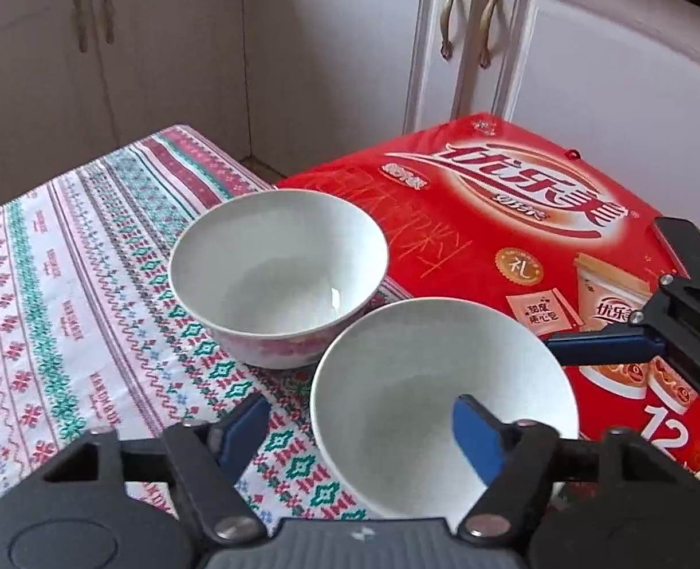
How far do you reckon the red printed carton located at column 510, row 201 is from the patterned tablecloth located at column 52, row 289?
Around 15.1 in, point to point.
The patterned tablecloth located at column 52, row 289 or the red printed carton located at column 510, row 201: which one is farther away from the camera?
The red printed carton is more distant.
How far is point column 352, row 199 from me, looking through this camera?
I'd estimate 13.7 in.
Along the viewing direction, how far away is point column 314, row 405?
6.1 in from the camera.
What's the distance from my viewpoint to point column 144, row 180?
The depth is 13.7 in.
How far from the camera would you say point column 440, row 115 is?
About 26.2 in from the camera.
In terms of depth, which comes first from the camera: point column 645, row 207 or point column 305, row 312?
Point column 305, row 312, by the look of it.
